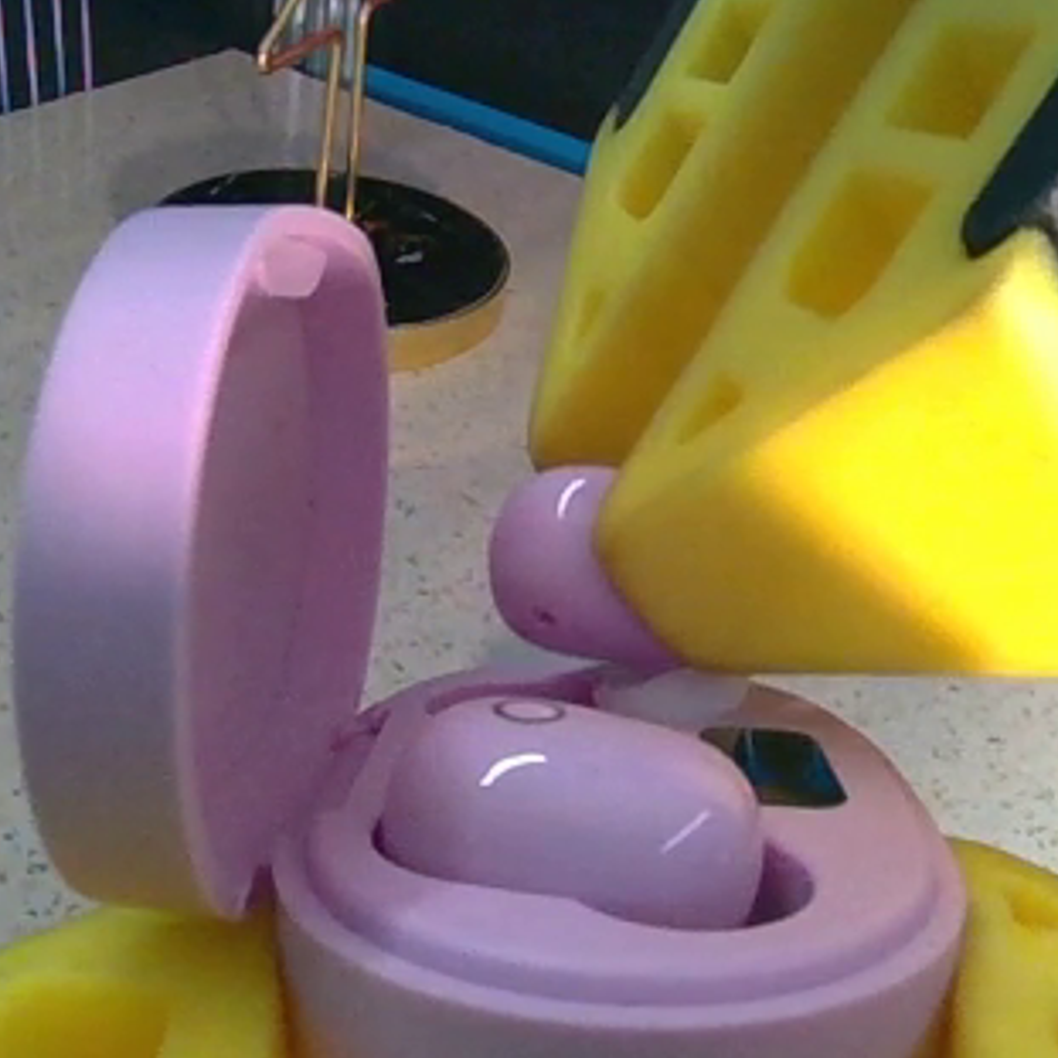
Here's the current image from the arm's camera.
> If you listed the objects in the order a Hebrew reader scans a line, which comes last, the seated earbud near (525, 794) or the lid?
the lid
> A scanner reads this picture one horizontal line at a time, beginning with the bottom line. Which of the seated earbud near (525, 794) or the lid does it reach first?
the seated earbud
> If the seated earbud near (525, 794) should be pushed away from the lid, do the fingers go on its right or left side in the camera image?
left
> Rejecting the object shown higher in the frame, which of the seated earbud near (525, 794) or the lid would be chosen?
the seated earbud
